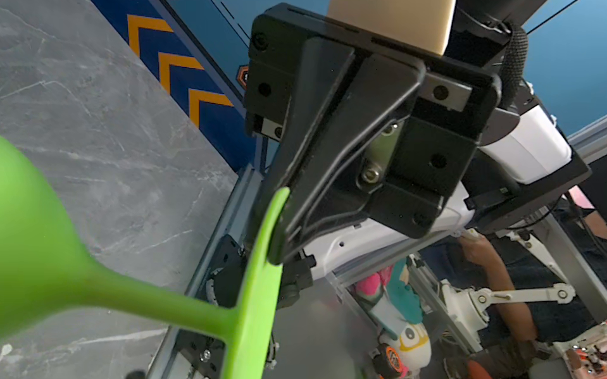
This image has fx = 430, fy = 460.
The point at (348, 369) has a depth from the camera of 0.772 m.
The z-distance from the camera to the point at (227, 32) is 0.716 m.
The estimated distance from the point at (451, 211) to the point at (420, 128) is 0.353 m.
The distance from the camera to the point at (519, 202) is 0.490 m.
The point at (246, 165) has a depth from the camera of 0.827 m.
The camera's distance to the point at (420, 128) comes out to 0.181 m.
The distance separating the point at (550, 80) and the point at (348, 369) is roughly 0.548 m.
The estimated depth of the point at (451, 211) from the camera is 0.511 m.
